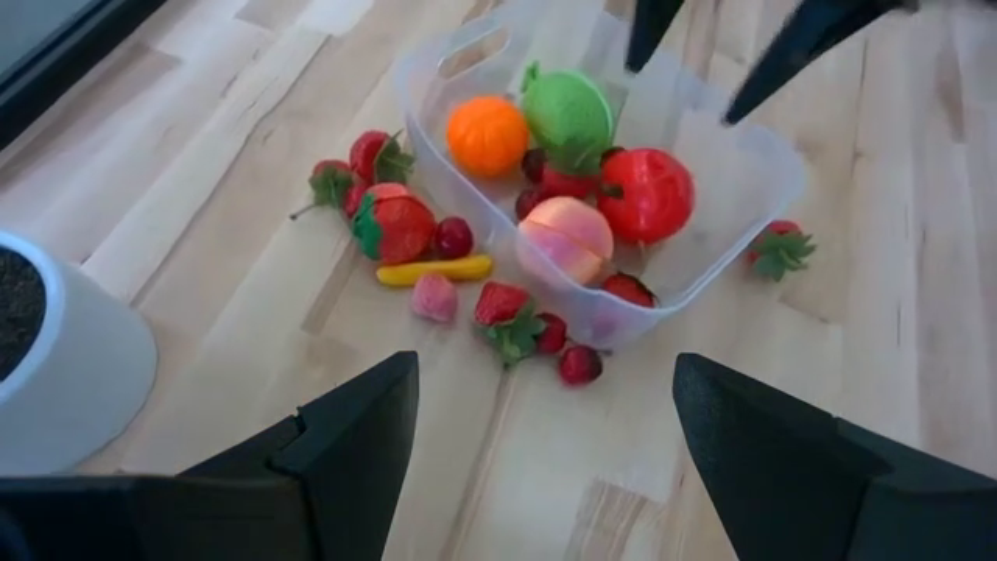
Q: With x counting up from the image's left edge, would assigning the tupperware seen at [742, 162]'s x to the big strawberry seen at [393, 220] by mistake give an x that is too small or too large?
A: too large
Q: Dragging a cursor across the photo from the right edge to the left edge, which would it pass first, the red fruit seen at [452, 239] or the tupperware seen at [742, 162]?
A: the tupperware
